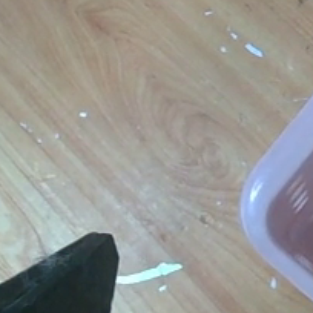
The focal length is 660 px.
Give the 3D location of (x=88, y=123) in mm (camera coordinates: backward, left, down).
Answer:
(-297, 27, -14)

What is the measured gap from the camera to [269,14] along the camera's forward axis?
28.8 cm

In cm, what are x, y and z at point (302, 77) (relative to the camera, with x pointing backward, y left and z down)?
(-28.0, -6.4, -3.4)

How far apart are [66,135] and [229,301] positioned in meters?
0.100

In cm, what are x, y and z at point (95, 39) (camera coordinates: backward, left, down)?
(-30.3, 2.5, -5.1)

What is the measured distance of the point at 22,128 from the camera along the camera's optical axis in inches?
11.91

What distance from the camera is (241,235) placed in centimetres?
27.4

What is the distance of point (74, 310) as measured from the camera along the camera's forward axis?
0.128 metres

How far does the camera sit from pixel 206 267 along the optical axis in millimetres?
275

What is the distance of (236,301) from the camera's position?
270 millimetres

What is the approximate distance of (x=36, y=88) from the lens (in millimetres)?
304

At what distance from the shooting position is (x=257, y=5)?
0.952ft

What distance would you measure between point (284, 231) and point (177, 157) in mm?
73

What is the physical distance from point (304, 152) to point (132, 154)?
0.112 meters

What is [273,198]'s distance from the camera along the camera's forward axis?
0.191m

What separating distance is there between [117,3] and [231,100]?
0.068 meters
